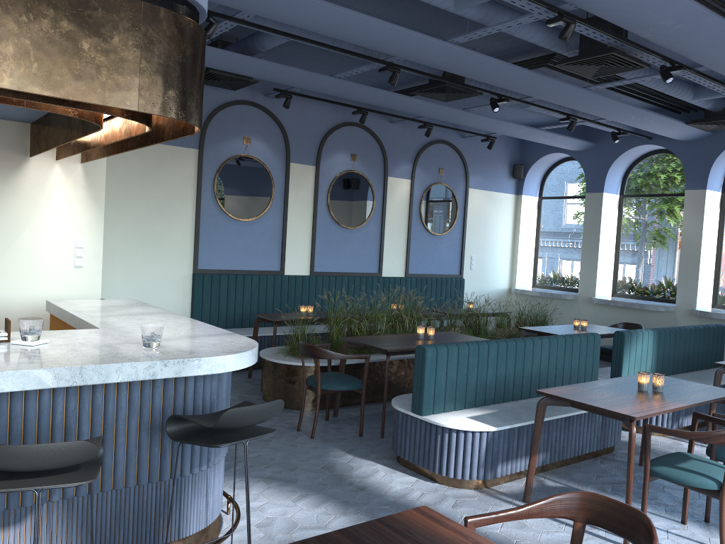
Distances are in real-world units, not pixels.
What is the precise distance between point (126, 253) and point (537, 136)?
239 inches

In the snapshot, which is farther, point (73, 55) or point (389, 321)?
point (389, 321)

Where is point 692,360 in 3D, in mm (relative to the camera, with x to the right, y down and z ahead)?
(3610, 966, 6878)

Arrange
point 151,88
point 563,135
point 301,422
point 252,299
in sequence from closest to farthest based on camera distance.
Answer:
point 151,88 → point 301,422 → point 252,299 → point 563,135

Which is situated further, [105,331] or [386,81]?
[386,81]

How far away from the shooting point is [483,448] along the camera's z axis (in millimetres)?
4296

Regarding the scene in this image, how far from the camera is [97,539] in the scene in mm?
2844

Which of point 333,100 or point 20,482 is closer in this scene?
point 20,482

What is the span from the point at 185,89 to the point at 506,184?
8883 mm

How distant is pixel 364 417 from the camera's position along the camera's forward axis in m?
5.97

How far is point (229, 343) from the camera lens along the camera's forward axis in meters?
3.25

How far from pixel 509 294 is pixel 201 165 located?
624cm

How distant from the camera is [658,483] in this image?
15.3 feet

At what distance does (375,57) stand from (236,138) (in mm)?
2322

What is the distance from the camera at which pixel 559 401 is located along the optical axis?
4.11 m

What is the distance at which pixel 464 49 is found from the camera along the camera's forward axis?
5.72 metres

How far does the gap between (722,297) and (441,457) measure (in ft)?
22.0

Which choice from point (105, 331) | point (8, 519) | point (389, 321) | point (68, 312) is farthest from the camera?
point (389, 321)

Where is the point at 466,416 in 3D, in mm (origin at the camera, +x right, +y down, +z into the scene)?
(756, 1043, 4544)

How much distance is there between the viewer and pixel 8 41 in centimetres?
255

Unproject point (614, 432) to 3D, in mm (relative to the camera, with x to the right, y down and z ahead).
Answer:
(2120, 1347, 5273)

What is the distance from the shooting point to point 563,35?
4.73 meters

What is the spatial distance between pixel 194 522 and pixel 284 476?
4.19 ft
